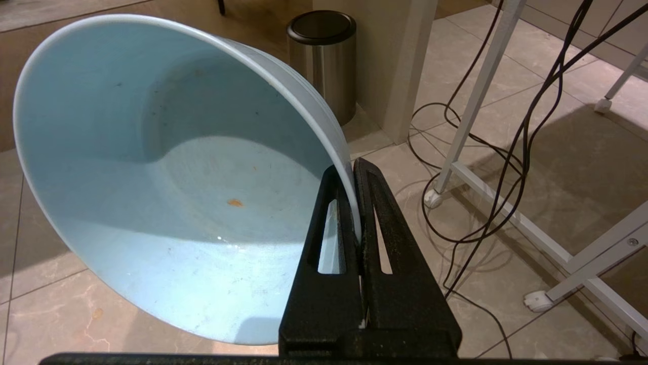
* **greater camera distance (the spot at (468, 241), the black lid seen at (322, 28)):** The black lid seen at (322, 28)
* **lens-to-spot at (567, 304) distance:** 75.1 centimetres
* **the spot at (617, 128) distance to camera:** 109.4 centimetres
